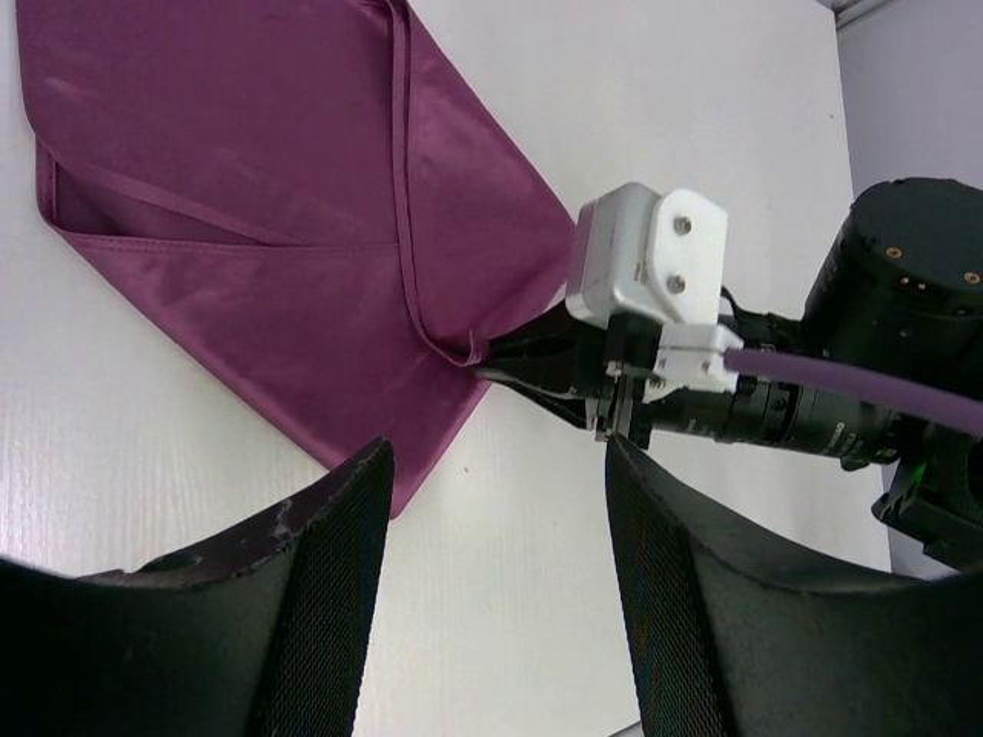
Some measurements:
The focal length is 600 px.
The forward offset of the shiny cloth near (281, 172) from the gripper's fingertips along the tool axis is 22.1 cm.
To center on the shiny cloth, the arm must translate left.
